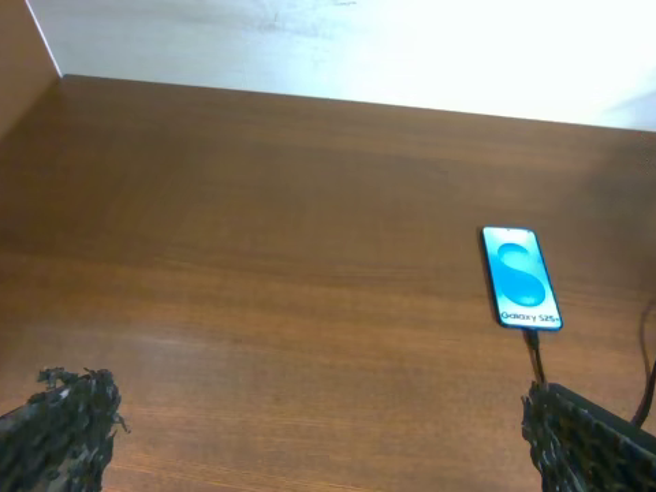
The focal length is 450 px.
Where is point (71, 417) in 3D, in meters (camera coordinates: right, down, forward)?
(-0.048, 0.032, 0.083)

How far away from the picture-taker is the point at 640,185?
0.714 meters

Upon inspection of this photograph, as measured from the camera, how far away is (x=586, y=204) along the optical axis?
0.673 meters

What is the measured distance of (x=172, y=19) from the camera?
0.729 meters

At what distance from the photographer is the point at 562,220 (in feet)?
2.124

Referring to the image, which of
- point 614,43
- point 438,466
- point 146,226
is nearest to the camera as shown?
point 438,466

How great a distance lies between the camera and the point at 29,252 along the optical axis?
548 mm

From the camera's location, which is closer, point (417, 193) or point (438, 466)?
point (438, 466)

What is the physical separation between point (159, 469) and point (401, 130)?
612 mm

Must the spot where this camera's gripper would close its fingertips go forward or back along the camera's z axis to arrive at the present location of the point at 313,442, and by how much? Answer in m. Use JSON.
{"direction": "forward", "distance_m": 0.329}

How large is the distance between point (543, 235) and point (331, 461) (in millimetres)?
426

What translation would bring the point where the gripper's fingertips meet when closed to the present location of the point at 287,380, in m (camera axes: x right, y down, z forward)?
(-0.042, 0.106, 0.367)

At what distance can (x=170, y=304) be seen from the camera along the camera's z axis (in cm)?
51.3

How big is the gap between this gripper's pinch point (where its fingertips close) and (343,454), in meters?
0.363

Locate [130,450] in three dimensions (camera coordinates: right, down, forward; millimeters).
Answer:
(-183, 189, 409)

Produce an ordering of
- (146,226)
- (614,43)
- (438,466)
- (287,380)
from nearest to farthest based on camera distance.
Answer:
(438,466)
(287,380)
(146,226)
(614,43)

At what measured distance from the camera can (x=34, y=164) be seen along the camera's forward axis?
653mm

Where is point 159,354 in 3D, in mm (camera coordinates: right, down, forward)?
(-179, 115, 472)

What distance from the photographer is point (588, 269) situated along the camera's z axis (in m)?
0.589

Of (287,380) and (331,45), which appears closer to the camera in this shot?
(287,380)

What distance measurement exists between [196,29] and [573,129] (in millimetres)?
688

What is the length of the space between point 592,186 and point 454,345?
1.322ft

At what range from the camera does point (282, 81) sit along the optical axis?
798mm

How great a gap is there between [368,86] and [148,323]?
0.548 meters

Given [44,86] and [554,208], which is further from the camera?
[44,86]

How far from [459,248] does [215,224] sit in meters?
0.331

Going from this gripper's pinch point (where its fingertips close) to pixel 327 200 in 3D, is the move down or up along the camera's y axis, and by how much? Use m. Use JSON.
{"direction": "up", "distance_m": 0.100}
